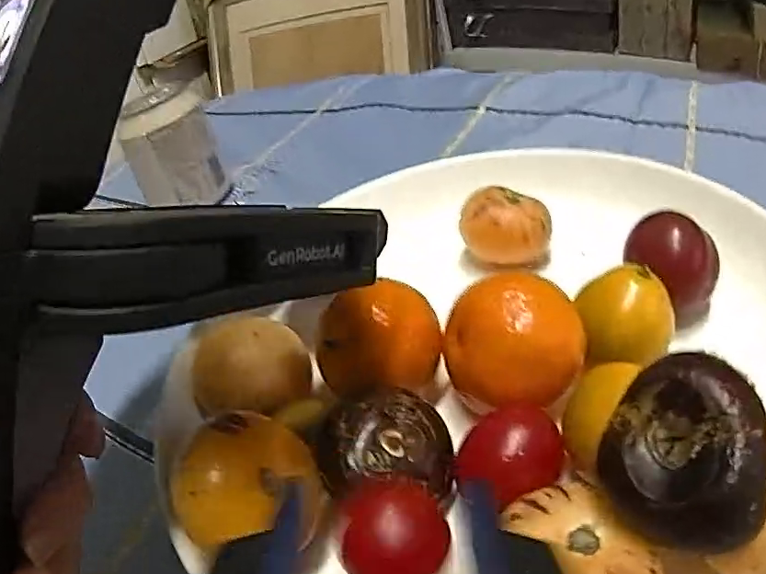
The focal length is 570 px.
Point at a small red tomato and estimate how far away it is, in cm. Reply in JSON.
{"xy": [511, 453], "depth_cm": 15.2}
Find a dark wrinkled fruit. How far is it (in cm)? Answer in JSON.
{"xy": [685, 444], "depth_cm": 11.0}
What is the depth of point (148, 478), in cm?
21.9
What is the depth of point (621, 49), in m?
1.005
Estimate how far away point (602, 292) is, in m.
0.177
